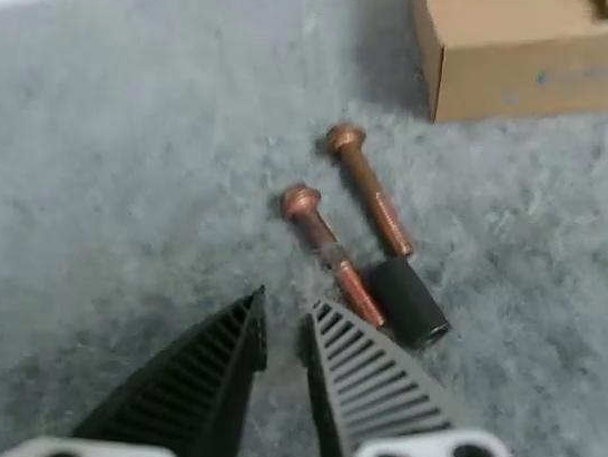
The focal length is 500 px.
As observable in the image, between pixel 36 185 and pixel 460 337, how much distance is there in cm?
22.4

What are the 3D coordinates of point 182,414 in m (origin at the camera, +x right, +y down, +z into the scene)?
(-0.022, 0.033, 0.090)

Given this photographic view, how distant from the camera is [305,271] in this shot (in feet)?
0.71

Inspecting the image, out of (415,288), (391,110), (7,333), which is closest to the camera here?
(415,288)

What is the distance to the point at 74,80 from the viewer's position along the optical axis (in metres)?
0.31

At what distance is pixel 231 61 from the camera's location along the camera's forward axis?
30.1 centimetres

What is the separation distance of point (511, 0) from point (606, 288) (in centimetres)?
18.3

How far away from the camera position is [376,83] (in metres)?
0.28

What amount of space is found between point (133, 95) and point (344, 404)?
0.841 ft

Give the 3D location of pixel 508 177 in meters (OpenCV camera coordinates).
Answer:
(0.092, -0.023, 0.230)

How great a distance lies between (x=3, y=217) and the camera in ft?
0.84

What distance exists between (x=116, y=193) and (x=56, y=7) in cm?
19.9

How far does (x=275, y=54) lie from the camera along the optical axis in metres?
0.30

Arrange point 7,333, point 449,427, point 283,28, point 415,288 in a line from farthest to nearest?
point 283,28
point 7,333
point 415,288
point 449,427

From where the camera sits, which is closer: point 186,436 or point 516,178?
point 186,436

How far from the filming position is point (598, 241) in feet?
0.68

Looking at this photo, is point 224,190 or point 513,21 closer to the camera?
point 224,190

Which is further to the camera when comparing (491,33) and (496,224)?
(491,33)

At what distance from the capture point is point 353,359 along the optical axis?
0.335 ft

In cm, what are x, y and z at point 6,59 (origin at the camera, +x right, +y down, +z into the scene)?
(-20.1, -11.4, 33.3)

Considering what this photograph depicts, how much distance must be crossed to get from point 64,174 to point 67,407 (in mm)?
126

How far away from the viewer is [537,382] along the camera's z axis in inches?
7.23
